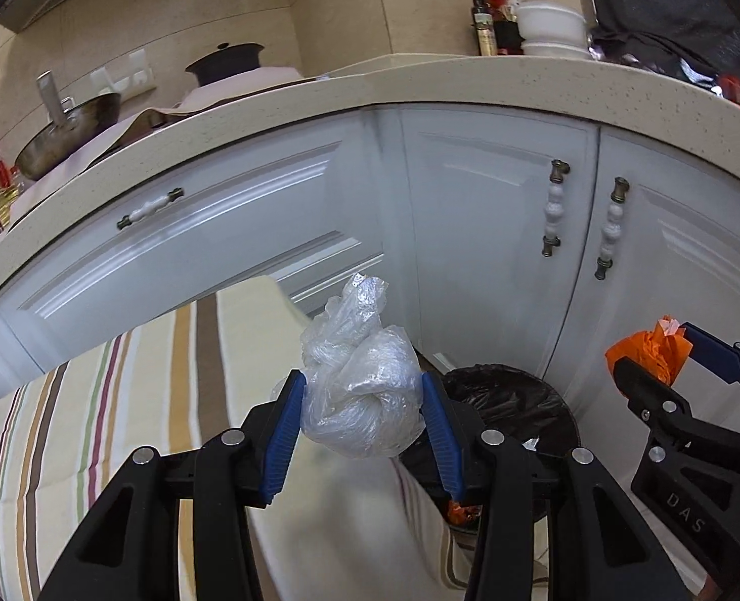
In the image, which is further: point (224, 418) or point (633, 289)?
point (633, 289)

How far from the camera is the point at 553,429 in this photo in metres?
0.39

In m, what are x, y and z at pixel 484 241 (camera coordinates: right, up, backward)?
(0.174, 0.090, -0.446)

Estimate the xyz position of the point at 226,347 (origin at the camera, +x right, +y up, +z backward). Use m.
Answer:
(-0.136, -0.045, -0.272)

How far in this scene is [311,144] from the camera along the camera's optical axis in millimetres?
470

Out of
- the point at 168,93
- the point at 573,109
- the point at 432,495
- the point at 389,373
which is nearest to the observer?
the point at 389,373

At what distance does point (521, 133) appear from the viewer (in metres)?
0.30

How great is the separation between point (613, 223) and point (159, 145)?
555 millimetres

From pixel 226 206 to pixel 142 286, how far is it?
194 mm

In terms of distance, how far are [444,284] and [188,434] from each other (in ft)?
1.67

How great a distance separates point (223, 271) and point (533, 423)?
56.7cm

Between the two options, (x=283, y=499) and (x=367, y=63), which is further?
(x=367, y=63)

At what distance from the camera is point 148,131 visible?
1.168 ft

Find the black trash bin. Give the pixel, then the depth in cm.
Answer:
[511, 404], 45.3 cm

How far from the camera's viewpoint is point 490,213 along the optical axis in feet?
1.34

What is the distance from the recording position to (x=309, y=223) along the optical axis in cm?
54.4

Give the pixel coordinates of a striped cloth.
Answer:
(85, 429)

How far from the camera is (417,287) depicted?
2.295 feet

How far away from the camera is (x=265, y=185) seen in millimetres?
464

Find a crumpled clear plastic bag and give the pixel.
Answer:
(358, 394)
